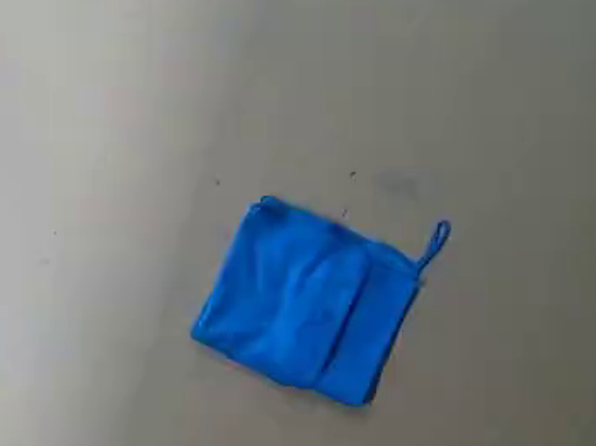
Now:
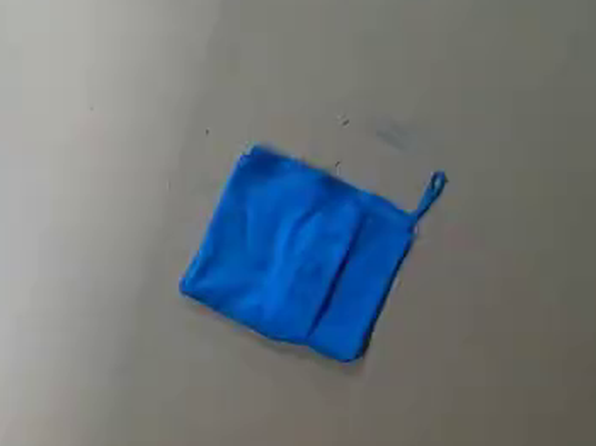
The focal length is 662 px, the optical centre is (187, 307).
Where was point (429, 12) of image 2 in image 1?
[432, 69]
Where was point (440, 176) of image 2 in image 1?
[444, 225]
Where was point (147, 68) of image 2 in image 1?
[160, 122]
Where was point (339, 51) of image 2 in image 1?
[346, 106]
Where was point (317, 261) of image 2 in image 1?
[325, 308]
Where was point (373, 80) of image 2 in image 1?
[379, 134]
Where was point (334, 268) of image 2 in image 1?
[342, 314]
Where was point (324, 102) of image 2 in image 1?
[331, 155]
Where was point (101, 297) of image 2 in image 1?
[114, 341]
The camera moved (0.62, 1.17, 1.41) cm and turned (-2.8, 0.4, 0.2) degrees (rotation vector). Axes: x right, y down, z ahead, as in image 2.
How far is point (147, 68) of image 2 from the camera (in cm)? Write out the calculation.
Same point in image 1: (160, 122)
Lens distortion: small
With the camera's turn undone = (160, 122) rotated by (2.8, -0.4, -0.2) degrees = (154, 87)
Shift in y = 87 - 68 = 19 px
Pixels from centre = 87 - 307 = -220 px
Depth = (focal length × move down - pixels from centre × move ahead) / shift = (662 × 1.17 - (-220) × 1.41) / 19 = (774.54 - (-310.2)) / 19 = 1084.74 / 19 = 57.1 cm
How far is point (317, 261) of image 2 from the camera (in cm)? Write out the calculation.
Same point in image 1: (325, 308)
Lens distortion: small
With the camera's turn undone = (325, 308) rotated by (2.8, -0.4, -0.2) degrees = (320, 275)
Shift in y = 275 - 261 = 14 px
Pixels from centre = 275 - 307 = -32 px
Depth = (focal length × move down - pixels from centre × move ahead) / shift = (662 × 1.17 - (-32) × 1.41) / 14 = (774.54 - (-45.12)) / 14 = 819.66 / 14 = 58.5 cm
